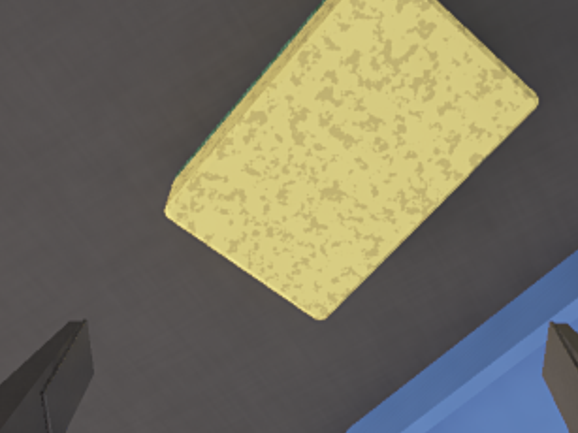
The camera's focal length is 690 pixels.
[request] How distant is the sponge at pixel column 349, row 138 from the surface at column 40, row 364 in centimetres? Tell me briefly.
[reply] Best guess: 12.0 cm.
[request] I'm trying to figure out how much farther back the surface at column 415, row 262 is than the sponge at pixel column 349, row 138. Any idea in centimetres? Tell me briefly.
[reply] 5.8 cm.
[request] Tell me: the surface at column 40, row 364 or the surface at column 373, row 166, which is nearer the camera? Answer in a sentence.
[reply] It's the surface at column 40, row 364.
